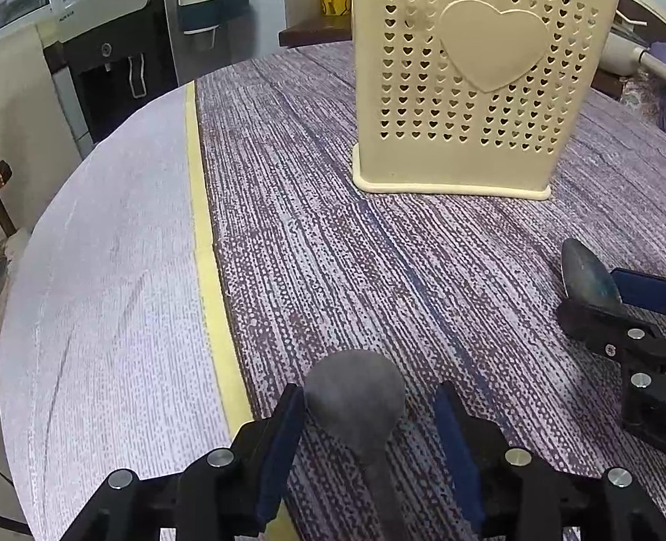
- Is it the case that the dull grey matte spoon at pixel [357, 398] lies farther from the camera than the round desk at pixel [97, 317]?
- no
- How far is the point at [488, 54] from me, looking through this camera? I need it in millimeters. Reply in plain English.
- From the viewpoint of this photo, the point at [488, 54] is 137 mm away.
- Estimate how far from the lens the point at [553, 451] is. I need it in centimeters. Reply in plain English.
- The point at [553, 451] lies at roughly 10.2 cm from the camera.
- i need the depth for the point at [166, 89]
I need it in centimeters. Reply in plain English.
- From where the picture was taken, the point at [166, 89] is about 62.3 cm away.
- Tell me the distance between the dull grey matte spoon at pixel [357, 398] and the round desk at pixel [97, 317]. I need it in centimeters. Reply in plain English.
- Measured in 3D, the distance from the dull grey matte spoon at pixel [357, 398] to the round desk at pixel [97, 317] is 14.4 cm.
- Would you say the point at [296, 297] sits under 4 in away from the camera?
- no
